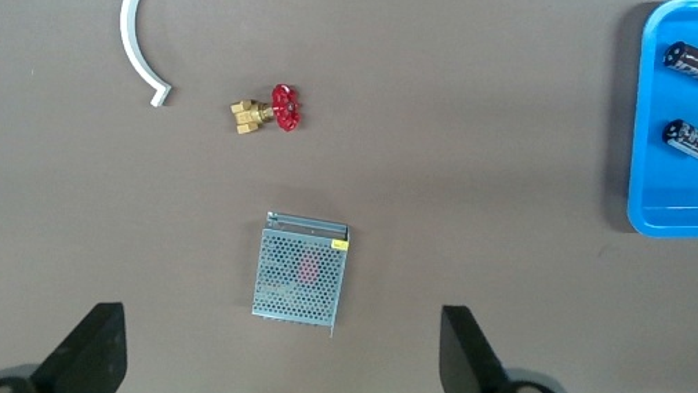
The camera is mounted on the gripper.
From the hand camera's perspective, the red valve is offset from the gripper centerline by 2.1 inches up.
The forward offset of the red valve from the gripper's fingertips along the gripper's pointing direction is 16.3 inches.
